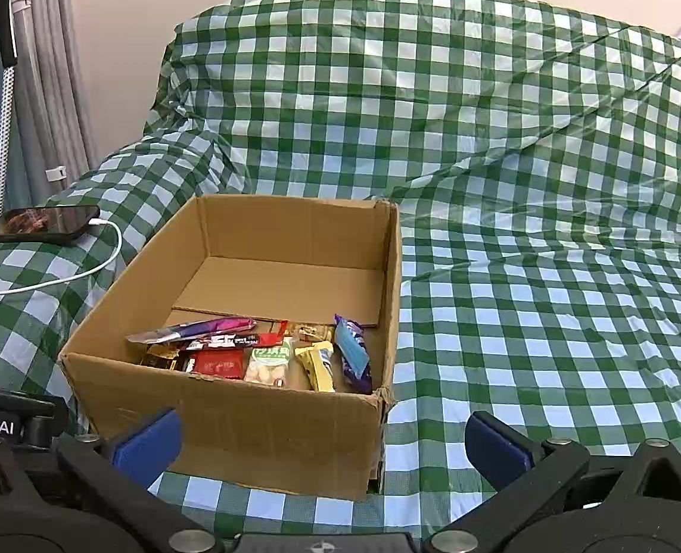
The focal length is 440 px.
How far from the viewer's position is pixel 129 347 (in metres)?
0.427

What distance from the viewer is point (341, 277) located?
601mm

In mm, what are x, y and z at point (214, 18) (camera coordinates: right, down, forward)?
(-239, -508, 739)

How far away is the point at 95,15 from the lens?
874 mm

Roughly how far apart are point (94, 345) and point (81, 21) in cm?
100.7

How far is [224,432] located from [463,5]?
0.793m

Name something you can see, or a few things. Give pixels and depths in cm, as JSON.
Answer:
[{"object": "black phone", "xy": [41, 223], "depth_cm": 44.2}, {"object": "open cardboard box", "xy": [233, 433], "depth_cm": 32.6}]

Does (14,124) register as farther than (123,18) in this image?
No

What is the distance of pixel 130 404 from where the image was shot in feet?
1.081

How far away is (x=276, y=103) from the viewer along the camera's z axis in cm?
77.9

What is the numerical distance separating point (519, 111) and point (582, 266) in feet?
0.982

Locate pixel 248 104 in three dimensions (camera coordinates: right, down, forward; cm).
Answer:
(-16.9, -32.6, 78.4)

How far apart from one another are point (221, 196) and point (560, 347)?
1.609ft

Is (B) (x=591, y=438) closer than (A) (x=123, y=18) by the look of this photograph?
Yes

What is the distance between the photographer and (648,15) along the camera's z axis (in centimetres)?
71.2

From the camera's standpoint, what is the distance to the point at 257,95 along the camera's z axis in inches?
30.63

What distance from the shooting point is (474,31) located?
2.301 ft
